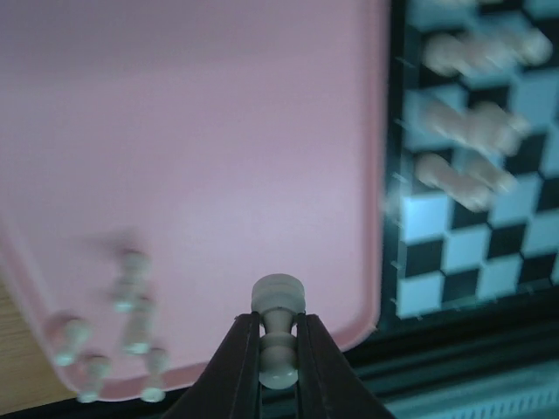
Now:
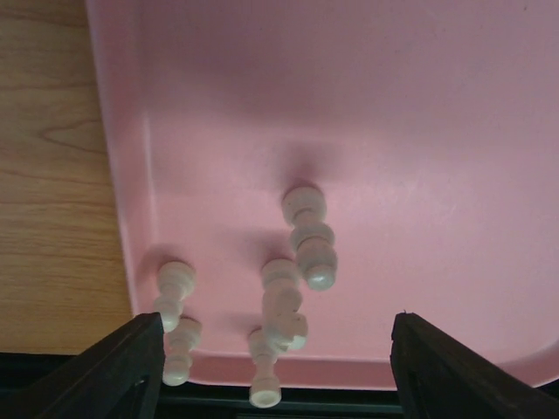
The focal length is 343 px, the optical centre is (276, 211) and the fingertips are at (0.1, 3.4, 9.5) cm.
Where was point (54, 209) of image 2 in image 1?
out of view
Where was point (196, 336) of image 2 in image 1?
[105, 367]
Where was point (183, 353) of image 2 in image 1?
[94, 380]
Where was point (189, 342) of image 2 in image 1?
[98, 372]
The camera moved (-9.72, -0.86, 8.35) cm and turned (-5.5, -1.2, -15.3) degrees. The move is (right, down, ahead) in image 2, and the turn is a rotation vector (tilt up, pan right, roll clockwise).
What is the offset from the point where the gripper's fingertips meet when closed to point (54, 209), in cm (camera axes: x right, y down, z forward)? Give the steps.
Match in image 1: out of view, so can't triangulate
Depth by eye ≈ 13.2 cm
Right of the camera = (x - centre x) * depth / focal length = (54 - 276) * 13.2 / 343 = -8.5 cm
Down from the camera = (y - centre y) * depth / focal length = (209 - 211) * 13.2 / 343 = -0.1 cm
From the fingertips = (right, down, depth) - fingertips = (-8.5, -0.1, 13.2) - (0.1, 3.4, 9.5) = (-8.6, -3.5, 3.7) cm
Between the fingers? no
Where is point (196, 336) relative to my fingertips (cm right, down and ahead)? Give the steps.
Match in image 1: (105, 367)
Lens distortion: small
Without the rotation = (105, 367) rotated by (5.5, 1.2, 15.3) degrees = (90, 281)
Parallax in x = 90 - 196 = -106 px
Pixels from centre = 90 - 276 = -186 px
Depth = (focal length * move right - pixels from centre * move ahead) / parallax = (343 * (-9.72) - (-186) * 8.35) / (-106) = (-3333.96 - (-1553.1)) / (-106) = -1780.86 / (-106) = 16.8 cm
Right of the camera = (x - centre x) * depth / focal length = (196 - 276) * 16.8 / 343 = -3.9 cm
Down from the camera = (y - centre y) * depth / focal length = (336 - 211) * 16.8 / 343 = 6.1 cm
From the fingertips = (right, down, depth) - fingertips = (-3.9, 6.1, 16.8) - (0.1, 3.4, 9.5) = (-4.0, 2.7, 7.3) cm
Between the fingers? no
